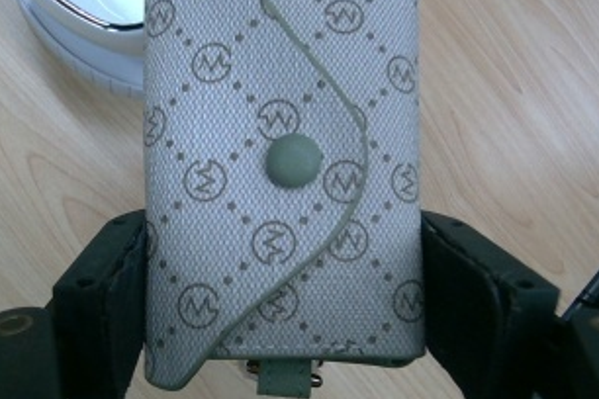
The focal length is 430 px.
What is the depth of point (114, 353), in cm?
6.9
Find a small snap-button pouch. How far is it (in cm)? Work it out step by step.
Location: (280, 173)
Edges: (148, 183), (418, 178)
Span in pixels = sqrt((418 - 148)^2 + (183 - 178)^2) = 270 px
Actual span: about 5.3 cm
Depth = focal length * actual span / span in pixels = 430 * 5.3 / 270 = 8.4 cm
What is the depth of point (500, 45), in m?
0.298
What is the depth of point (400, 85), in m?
0.083
